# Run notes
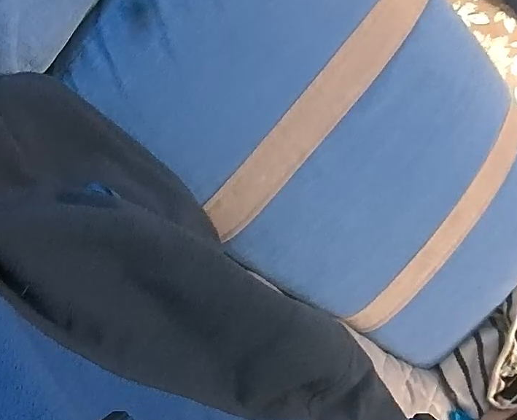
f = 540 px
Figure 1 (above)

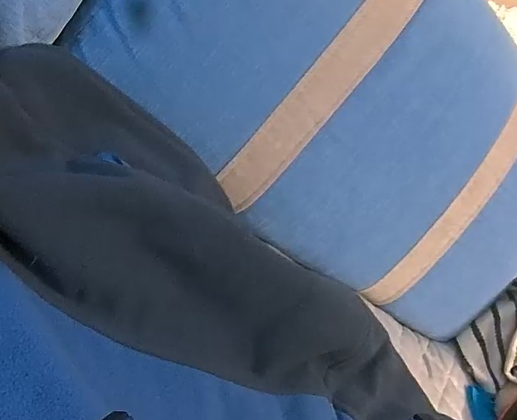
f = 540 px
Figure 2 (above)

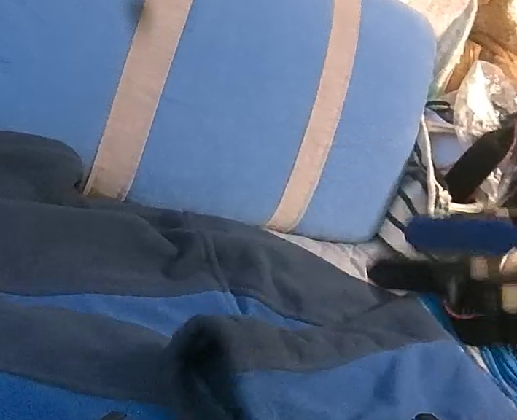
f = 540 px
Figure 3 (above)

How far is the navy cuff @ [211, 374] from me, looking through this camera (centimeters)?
28 cm.

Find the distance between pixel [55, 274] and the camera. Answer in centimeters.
37 cm.

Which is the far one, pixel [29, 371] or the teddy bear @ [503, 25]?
The teddy bear @ [503, 25].

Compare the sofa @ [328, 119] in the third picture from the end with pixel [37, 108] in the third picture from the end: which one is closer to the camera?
Pixel [37, 108] in the third picture from the end.

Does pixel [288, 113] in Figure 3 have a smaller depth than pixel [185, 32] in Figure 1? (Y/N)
N.

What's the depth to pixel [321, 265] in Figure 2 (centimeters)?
53 cm.

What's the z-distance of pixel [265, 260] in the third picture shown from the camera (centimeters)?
49 cm.

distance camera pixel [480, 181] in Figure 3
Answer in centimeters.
71 cm.

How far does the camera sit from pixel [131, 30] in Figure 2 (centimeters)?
38 cm.

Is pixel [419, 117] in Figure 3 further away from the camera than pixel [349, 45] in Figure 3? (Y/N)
Y.

